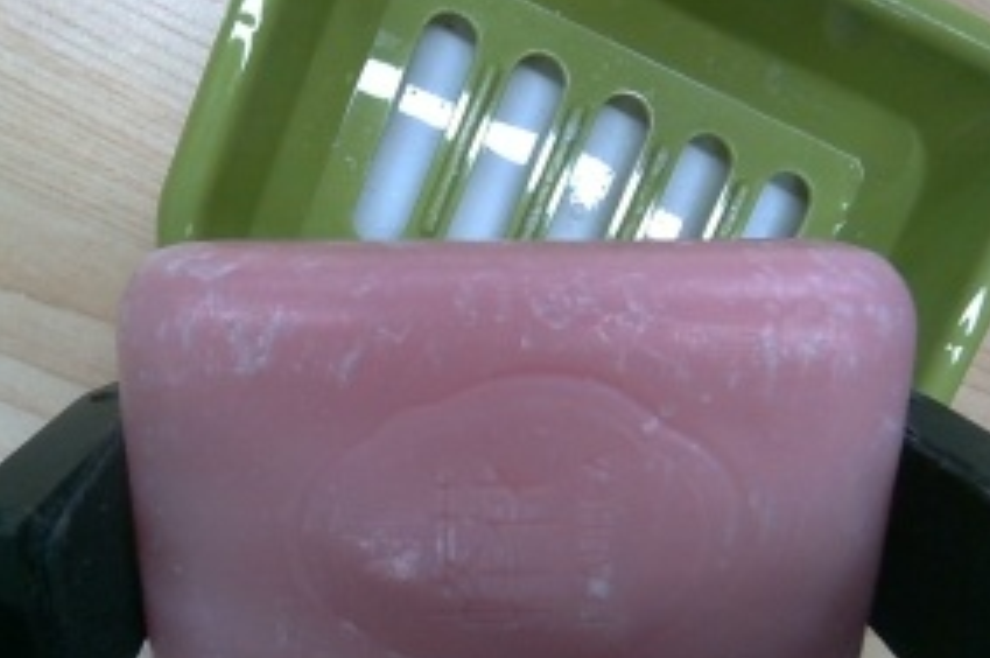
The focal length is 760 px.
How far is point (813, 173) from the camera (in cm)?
14.5
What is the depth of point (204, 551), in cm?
7.2
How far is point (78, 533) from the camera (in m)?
0.066
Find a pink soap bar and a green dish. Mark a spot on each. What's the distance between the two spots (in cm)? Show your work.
Pink soap bar: at (512, 463), depth ≈ 6.9 cm
Green dish: at (855, 89), depth ≈ 13.4 cm
Difference across the image ≈ 8.9 cm
Depth difference = 13.4 - 6.9 = 6.5 cm
Total distance = √(difference across the image² + depth difference²) = √(8.9² + 6.5²) = 11.0 cm
